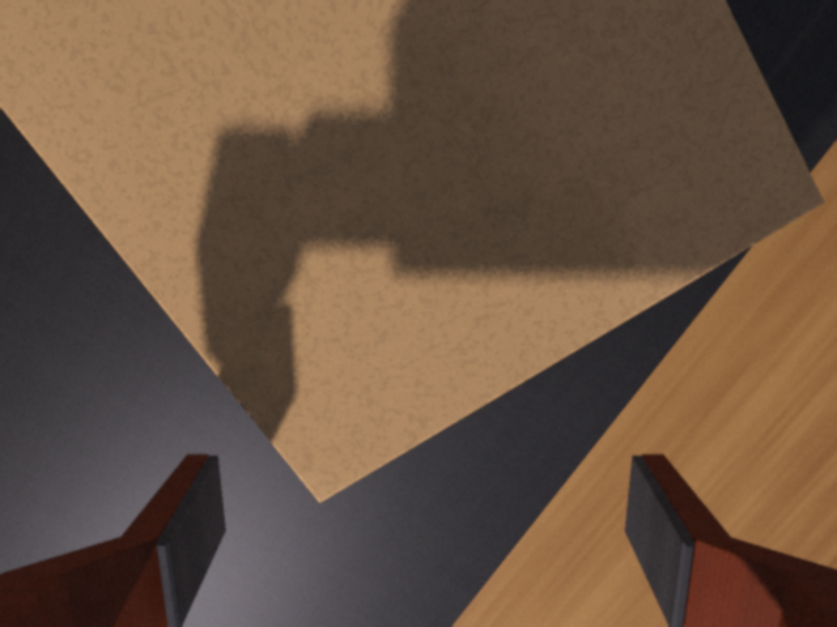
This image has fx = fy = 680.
gripper-frame up/down to the spot at pixel [795, 247]:
3.8cm up
the spot at pixel [254, 455] approach-axis distance ahead of gripper:
6.3cm
the spot at pixel [795, 247] left/right of gripper:
right
tip-to-spot at pixel [110, 536] offset:
10.0cm left, 5.6cm down and 6.2cm forward
the spot at pixel [795, 247] camera distance:
19.0cm
